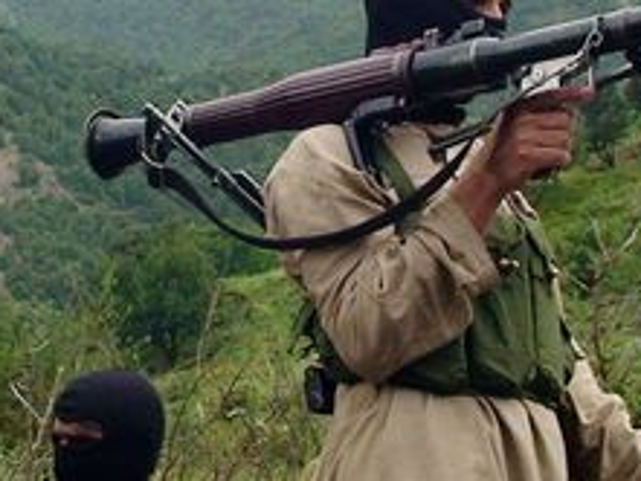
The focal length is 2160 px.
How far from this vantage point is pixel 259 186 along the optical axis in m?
3.71

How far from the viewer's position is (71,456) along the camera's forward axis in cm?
475

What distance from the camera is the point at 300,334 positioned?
361 cm

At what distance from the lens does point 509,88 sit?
3255 mm

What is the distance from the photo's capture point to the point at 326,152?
347cm

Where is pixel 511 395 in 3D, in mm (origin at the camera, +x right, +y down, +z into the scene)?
(298, 242, 3385)

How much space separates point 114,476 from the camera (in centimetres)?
475

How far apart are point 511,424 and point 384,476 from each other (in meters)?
0.24

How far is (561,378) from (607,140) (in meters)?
53.9

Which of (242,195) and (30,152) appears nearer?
(242,195)

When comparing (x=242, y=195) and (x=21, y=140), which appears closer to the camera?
(x=242, y=195)

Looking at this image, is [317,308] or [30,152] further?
[30,152]

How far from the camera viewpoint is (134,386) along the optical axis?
4.92m

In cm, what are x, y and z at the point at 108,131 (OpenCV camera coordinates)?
(-37, -19, 380)

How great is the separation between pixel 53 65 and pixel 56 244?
20.3 metres

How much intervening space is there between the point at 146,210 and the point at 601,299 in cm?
4392

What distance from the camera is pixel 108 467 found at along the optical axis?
4748 millimetres

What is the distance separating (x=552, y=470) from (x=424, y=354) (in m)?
0.32

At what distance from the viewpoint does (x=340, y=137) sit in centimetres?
349

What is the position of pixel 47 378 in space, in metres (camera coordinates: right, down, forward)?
(-0.97, 0.49, 7.70)

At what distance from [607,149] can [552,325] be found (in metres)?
53.9
